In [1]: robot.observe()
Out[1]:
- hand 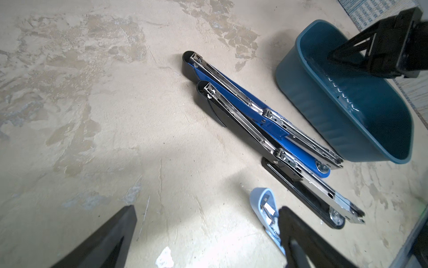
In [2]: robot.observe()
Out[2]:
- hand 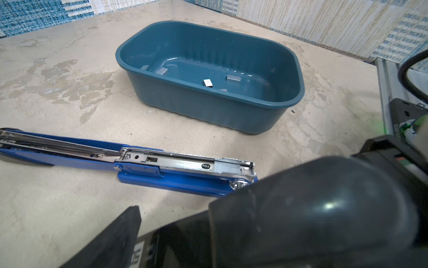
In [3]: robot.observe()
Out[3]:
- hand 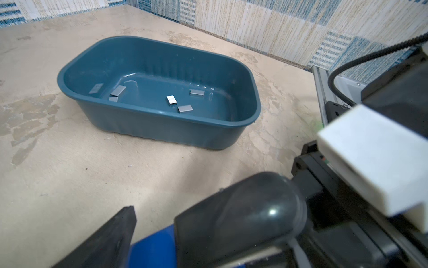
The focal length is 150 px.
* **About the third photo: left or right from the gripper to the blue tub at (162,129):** Left
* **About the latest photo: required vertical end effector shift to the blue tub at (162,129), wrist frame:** 0.004 meters up
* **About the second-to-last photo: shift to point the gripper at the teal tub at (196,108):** 0.009 meters to the left, 0.021 meters up
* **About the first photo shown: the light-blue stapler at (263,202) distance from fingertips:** 0.107 meters
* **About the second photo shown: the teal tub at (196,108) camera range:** 0.198 meters
